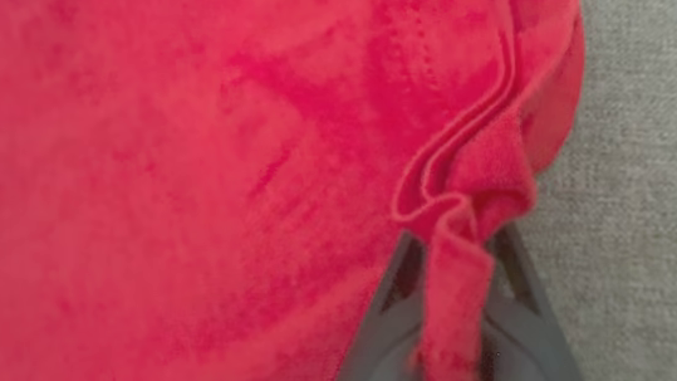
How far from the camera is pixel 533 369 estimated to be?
0.065 m

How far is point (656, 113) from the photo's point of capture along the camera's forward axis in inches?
3.80

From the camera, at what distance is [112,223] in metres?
0.111

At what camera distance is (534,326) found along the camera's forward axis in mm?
70

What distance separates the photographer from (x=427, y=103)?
0.098 metres

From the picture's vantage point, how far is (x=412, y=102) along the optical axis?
99 mm

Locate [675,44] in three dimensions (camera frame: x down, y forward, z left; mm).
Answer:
(-26, 100, -59)

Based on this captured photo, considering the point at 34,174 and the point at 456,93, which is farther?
the point at 34,174

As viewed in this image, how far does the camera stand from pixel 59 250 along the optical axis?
0.366 ft

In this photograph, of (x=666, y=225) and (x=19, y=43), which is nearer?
(x=666, y=225)

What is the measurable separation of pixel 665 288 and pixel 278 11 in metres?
0.081

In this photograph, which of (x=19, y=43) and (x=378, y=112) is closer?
(x=378, y=112)

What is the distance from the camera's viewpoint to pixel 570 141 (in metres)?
0.099

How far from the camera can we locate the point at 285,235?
0.101 meters

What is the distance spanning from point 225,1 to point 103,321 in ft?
0.190

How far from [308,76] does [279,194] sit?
0.021 metres

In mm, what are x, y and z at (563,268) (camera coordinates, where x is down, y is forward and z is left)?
(12, 93, -35)

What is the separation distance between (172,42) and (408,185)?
0.178 feet

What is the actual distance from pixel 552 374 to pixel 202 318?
0.056m

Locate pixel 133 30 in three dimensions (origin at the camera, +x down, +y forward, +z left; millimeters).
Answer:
(-30, 122, 37)

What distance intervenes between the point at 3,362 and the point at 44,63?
0.053 metres
